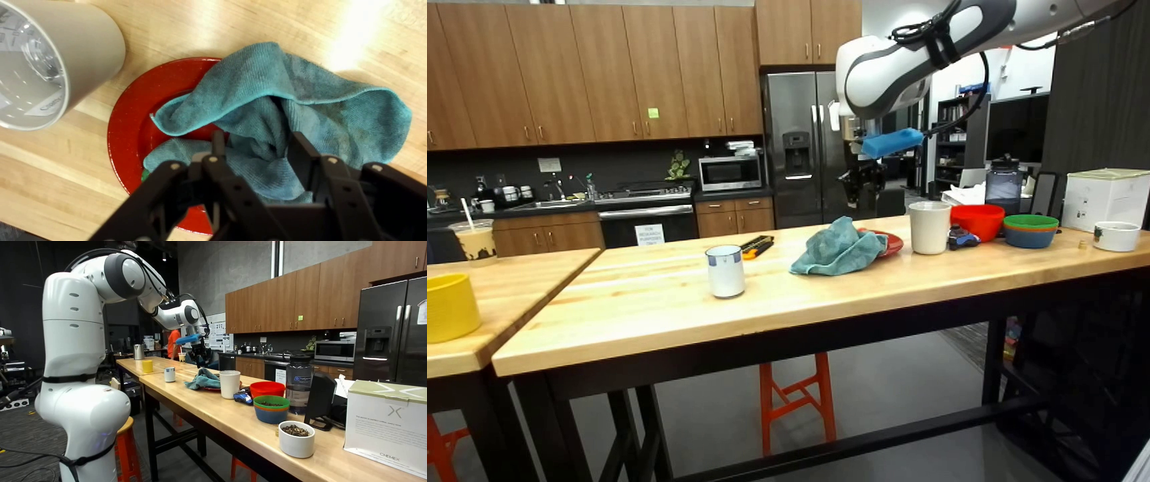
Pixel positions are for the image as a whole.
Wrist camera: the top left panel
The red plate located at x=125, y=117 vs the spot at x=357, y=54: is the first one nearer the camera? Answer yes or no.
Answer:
no
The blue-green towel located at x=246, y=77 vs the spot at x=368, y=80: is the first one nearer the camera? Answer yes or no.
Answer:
yes
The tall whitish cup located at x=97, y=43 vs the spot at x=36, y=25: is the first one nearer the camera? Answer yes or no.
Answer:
no
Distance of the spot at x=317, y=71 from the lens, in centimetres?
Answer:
24.4 centimetres
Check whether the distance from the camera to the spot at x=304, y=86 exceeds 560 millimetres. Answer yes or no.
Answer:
no
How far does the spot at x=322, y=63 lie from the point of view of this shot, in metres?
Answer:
0.260 metres
